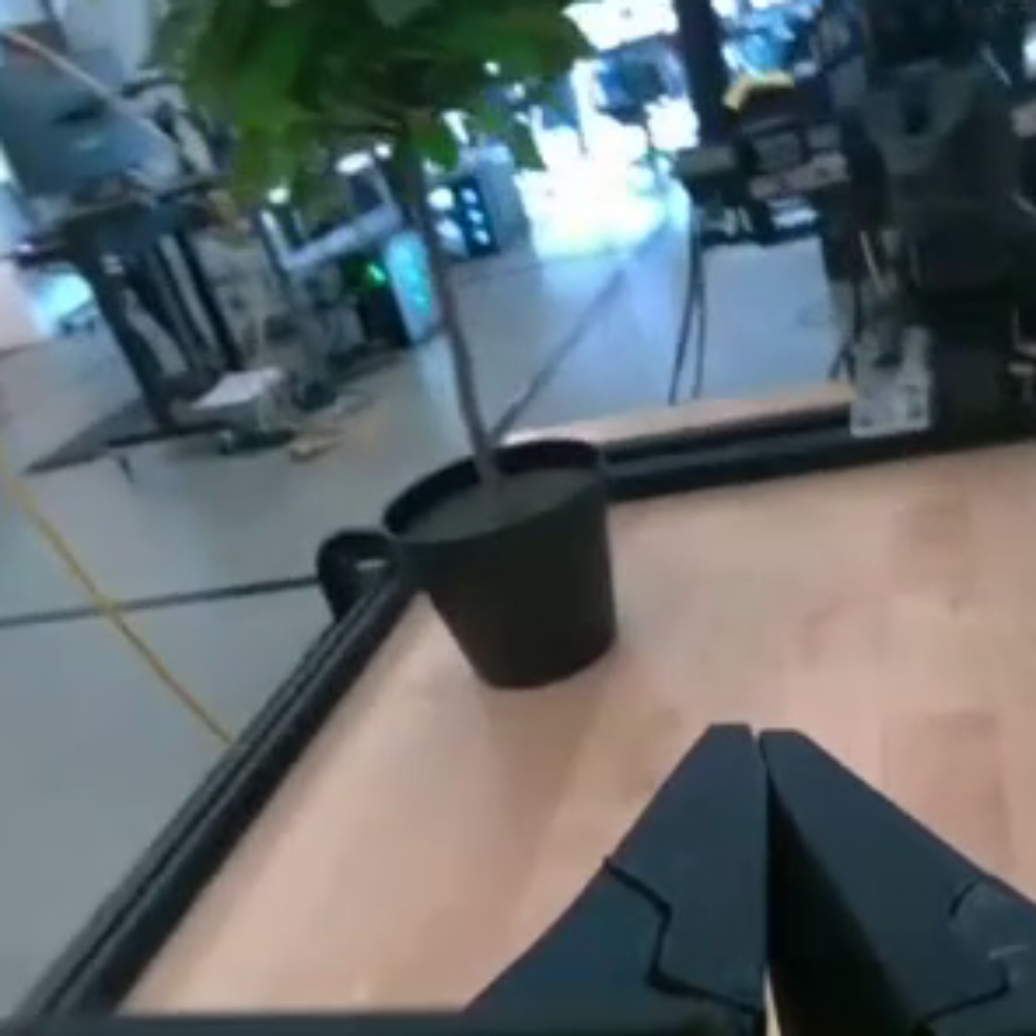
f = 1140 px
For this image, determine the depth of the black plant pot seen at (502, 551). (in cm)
53.6 cm
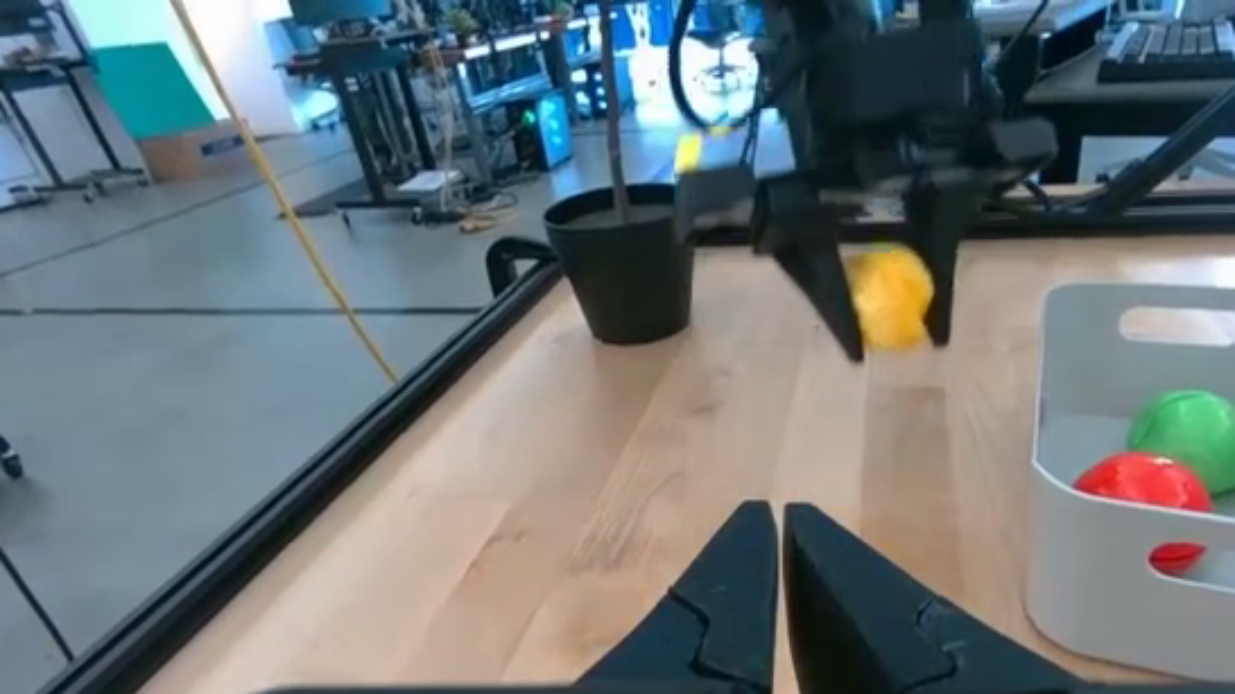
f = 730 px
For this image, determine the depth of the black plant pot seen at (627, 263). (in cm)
51.8 cm
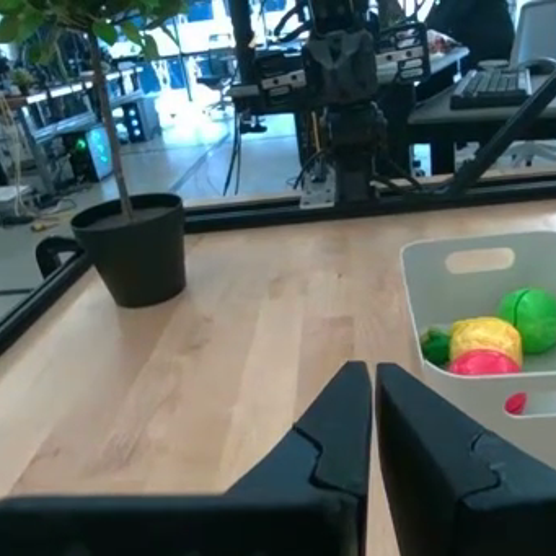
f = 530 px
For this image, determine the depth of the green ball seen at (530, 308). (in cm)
39.9 cm
